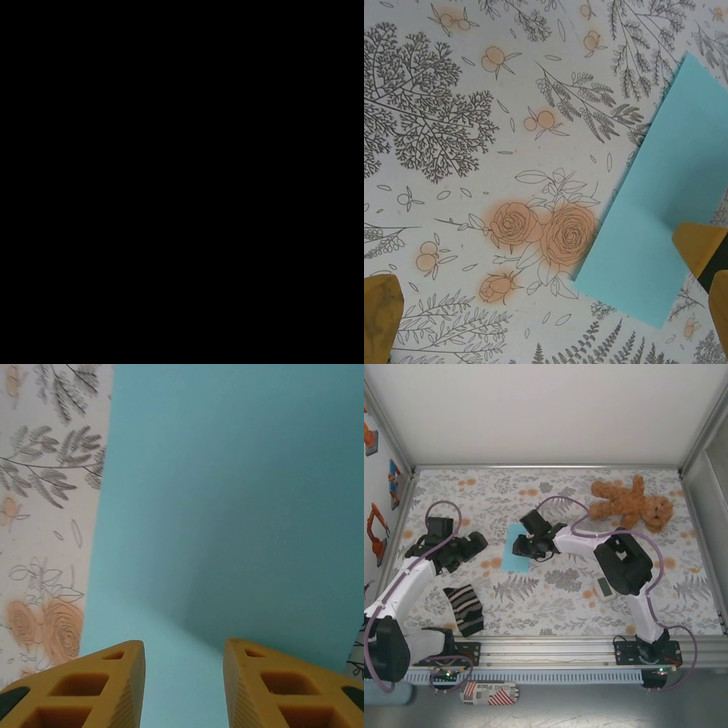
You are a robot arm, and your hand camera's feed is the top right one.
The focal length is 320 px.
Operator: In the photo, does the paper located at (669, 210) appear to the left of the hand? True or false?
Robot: false
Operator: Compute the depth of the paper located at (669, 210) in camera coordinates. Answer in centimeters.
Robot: 25.0cm
